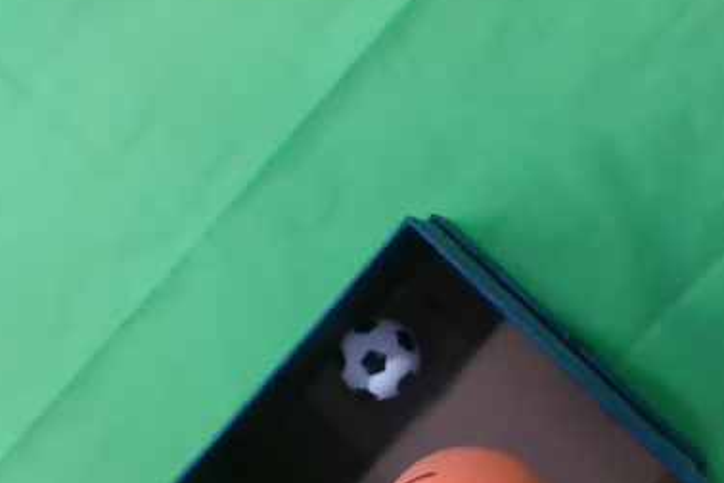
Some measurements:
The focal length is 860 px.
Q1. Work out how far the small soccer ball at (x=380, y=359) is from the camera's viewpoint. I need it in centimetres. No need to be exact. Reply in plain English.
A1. 36 cm.

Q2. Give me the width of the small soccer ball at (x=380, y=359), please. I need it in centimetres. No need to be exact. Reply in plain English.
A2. I'd put it at 3 cm.

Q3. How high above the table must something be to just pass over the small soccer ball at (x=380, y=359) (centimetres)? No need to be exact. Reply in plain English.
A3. Its top is 4 cm up.

